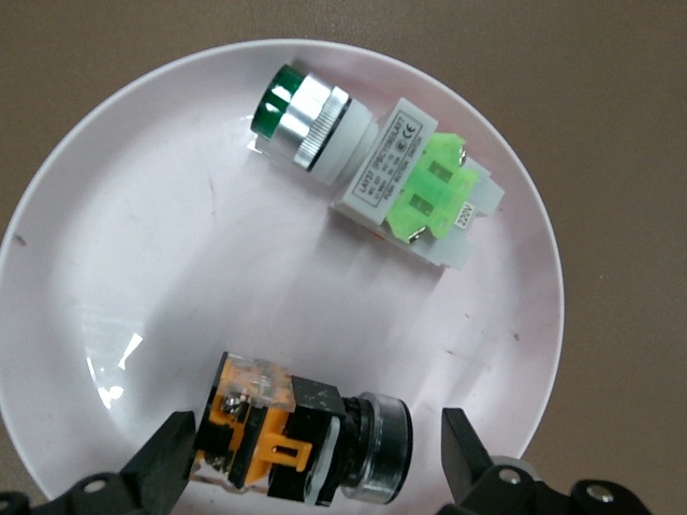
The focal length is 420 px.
EE vertical move in image to aim at the white plate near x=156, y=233:
up
lateral correction for the white plate:
left
